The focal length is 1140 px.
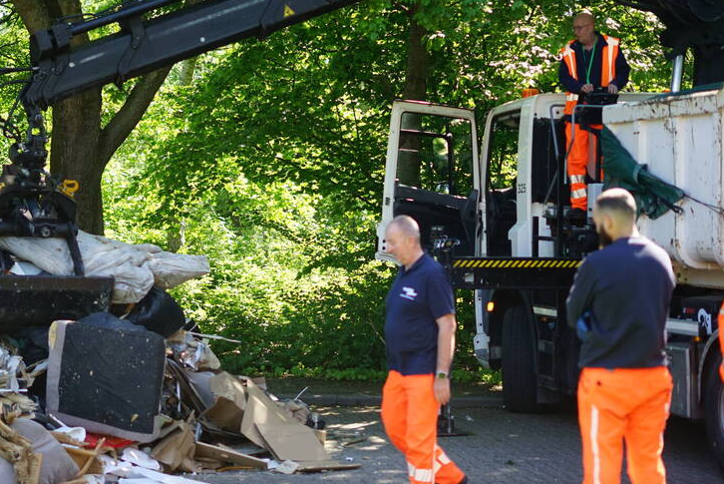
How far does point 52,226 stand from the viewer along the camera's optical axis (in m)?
9.11

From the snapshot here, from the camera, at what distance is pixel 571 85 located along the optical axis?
32.8ft

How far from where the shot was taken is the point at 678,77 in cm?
1038

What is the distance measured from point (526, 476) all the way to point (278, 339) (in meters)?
6.57

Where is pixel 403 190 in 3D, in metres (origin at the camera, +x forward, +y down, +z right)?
(11.28, -0.51, 0.41)

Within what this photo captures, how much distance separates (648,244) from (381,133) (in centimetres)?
934

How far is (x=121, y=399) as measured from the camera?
8.09 metres

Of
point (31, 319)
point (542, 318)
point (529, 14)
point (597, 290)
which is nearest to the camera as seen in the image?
point (597, 290)

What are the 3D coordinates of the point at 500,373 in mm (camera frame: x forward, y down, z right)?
(14148, 1616, 1693)

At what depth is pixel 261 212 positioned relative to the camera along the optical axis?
67.0 ft

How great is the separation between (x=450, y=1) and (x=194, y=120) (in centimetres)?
492

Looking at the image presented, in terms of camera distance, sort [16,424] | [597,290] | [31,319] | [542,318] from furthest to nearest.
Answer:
[542,318], [31,319], [16,424], [597,290]

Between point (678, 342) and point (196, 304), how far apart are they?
950cm

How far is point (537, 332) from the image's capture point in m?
10.7

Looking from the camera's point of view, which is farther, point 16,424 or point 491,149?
point 491,149

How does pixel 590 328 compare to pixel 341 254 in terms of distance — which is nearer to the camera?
pixel 590 328

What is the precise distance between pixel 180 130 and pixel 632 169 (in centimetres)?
877

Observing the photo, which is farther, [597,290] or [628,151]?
[628,151]

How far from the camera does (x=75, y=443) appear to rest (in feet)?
25.0

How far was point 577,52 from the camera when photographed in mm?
10198

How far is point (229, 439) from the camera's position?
356 inches

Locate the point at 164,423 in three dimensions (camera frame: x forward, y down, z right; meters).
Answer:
(8.45, 1.35, -1.47)

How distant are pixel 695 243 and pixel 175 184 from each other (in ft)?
27.7
